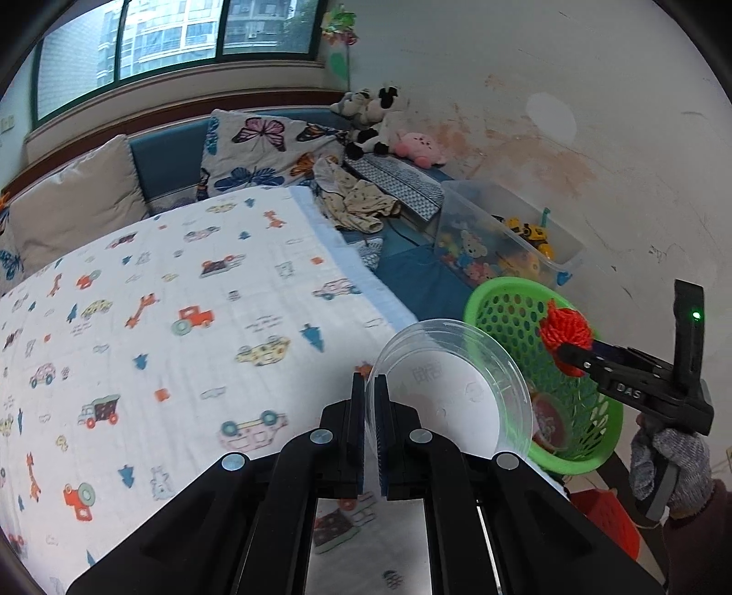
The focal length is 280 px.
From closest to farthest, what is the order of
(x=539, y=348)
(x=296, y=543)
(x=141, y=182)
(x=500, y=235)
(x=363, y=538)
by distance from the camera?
(x=296, y=543) → (x=363, y=538) → (x=539, y=348) → (x=500, y=235) → (x=141, y=182)

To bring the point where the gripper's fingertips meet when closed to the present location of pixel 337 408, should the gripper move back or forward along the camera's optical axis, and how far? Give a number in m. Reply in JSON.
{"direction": "back", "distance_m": 0.034}

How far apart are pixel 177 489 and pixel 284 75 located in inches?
79.61

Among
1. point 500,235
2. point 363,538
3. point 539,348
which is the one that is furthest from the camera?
point 500,235

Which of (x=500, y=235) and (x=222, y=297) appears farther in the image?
(x=500, y=235)

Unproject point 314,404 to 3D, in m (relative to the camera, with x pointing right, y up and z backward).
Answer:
(-0.039, -0.071, -0.207)

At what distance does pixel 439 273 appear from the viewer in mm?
845

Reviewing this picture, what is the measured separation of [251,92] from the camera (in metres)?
1.053

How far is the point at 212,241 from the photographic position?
12.76 inches

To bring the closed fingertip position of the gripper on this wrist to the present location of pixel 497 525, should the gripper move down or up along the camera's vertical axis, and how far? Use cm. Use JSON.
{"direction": "down", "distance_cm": 2.0}

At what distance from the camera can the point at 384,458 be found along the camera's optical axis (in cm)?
7.3

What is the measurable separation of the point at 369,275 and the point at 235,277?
0.152 metres

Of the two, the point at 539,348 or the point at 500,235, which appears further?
the point at 500,235

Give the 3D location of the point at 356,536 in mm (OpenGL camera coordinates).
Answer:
(-6, -149, -143)

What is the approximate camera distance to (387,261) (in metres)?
0.844

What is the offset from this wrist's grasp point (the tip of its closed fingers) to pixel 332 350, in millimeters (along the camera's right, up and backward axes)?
(-28, 1, -113)

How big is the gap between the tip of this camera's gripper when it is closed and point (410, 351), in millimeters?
39

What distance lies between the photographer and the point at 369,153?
1076mm

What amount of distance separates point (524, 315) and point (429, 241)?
633 mm

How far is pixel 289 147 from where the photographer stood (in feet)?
3.039

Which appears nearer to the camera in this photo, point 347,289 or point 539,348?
point 347,289

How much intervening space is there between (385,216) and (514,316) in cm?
76.6

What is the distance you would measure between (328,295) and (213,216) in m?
0.243

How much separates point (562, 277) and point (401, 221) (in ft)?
2.063

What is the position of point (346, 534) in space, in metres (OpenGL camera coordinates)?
(-0.013, -0.147, -0.143)

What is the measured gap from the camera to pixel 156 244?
1.005 ft

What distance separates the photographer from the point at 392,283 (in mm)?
776
